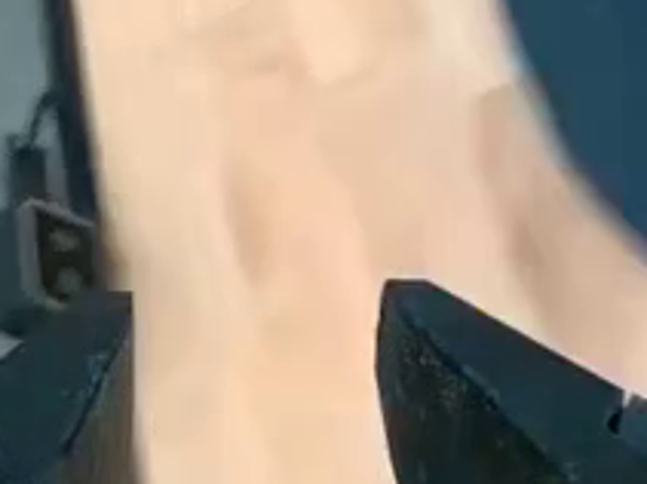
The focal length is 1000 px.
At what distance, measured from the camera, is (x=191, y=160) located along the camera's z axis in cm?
39.0

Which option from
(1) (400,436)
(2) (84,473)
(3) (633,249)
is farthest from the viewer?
(3) (633,249)

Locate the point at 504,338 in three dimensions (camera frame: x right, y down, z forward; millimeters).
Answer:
(16, 8, 93)

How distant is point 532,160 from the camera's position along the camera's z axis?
1.089 ft

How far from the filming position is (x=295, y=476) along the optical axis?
33.1 cm

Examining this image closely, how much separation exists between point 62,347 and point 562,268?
0.250 m

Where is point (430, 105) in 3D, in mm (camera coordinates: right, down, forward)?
(36, -48, 354)

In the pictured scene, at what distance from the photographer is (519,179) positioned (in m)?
0.331

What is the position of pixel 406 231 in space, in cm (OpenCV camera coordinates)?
(2.6, -0.4, 34.2)

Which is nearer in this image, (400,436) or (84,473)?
(84,473)

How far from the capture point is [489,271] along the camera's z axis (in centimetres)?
32.6

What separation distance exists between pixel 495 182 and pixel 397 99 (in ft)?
0.163

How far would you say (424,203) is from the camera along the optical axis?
34.2cm

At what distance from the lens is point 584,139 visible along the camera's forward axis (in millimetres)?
323

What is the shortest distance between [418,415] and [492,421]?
1.7 centimetres

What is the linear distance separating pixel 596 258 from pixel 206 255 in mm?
138

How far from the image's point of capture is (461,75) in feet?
1.156

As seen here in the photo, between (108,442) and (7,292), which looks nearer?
(108,442)

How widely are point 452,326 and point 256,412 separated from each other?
255 millimetres

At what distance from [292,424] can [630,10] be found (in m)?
0.173

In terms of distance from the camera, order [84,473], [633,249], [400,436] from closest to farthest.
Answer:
[84,473], [400,436], [633,249]

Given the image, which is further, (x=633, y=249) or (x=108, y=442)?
(x=633, y=249)

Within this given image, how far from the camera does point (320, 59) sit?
0.380 meters
